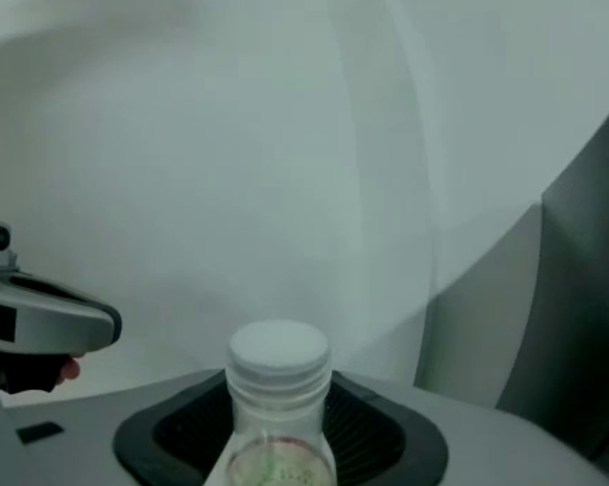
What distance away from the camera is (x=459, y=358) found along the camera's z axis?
339 mm

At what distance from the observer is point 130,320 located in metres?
0.192

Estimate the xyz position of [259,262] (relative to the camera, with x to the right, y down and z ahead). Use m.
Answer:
(-0.067, 0.029, 0.308)

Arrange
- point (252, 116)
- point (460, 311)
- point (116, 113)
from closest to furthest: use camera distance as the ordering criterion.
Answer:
1. point (116, 113)
2. point (252, 116)
3. point (460, 311)

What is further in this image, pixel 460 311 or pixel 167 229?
pixel 460 311

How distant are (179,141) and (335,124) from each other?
0.965 ft

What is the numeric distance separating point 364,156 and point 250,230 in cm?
27.7

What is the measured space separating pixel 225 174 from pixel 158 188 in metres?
0.089

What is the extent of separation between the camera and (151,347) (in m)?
0.207

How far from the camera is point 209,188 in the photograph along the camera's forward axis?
25.8 cm

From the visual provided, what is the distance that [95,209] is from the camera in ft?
0.557

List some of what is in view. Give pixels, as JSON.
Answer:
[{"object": "clear bottle", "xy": [279, 481]}]

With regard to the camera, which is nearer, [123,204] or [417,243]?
[123,204]

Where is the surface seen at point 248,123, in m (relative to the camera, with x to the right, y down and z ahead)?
(-0.079, -0.180, 0.290)

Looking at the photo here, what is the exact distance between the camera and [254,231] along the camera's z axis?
11.86 inches

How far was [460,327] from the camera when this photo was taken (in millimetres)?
344

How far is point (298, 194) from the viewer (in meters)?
0.350

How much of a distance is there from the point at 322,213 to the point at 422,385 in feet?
1.466
